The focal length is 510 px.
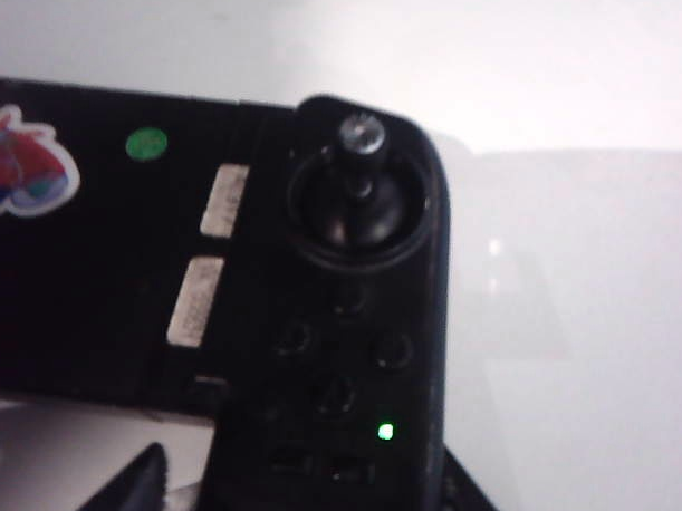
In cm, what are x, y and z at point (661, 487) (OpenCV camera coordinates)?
(7.4, 5.4, 11.8)

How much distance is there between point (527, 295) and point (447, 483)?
0.233 feet

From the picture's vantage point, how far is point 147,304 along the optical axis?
102mm

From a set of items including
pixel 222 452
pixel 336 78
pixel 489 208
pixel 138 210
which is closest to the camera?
pixel 222 452

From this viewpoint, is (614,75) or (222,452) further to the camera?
(614,75)

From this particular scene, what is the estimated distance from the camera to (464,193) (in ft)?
0.510

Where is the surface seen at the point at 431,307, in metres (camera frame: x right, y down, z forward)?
(0.016, 0.009, 0.091)

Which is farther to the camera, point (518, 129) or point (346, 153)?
point (518, 129)

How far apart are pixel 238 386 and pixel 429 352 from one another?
33 mm

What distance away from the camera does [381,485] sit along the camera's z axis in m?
0.077

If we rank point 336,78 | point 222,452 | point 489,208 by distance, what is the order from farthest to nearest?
point 336,78 → point 489,208 → point 222,452

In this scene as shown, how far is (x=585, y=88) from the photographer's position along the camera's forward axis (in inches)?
6.91

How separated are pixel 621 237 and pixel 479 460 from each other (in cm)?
7.8

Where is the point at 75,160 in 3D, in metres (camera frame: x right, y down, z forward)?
(-0.063, -0.023, 0.121)

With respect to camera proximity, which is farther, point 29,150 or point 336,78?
point 336,78

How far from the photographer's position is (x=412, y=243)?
3.77 inches

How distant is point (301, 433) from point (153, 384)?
0.101 feet

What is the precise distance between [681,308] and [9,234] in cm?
16.8

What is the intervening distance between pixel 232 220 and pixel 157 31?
0.116 m

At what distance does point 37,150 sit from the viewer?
123 millimetres

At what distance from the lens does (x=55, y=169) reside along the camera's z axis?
0.394 ft

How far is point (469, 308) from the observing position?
138 mm

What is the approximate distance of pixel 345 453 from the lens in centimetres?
7.9
